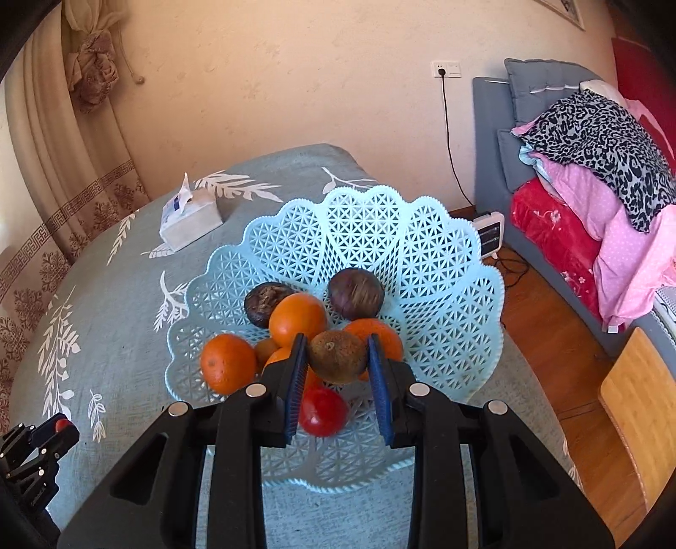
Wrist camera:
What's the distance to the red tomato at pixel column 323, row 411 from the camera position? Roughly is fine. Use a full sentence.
The depth at the red tomato at pixel column 323, row 411 is 5 in.

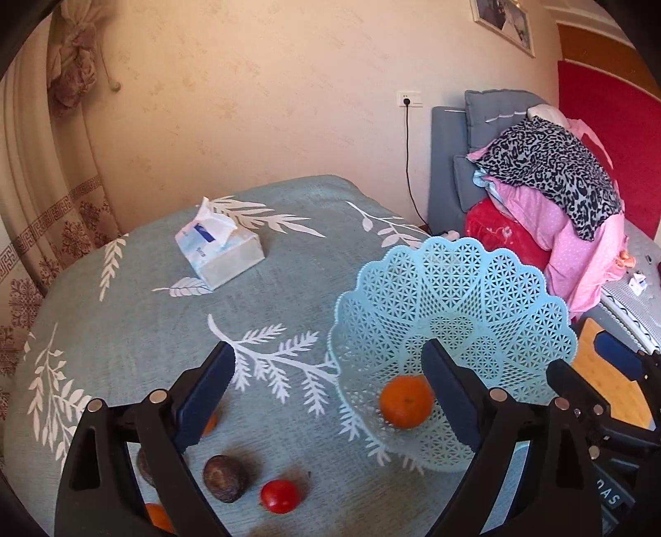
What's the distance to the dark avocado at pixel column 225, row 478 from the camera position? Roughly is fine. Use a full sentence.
The depth at the dark avocado at pixel column 225, row 478 is 5 in.

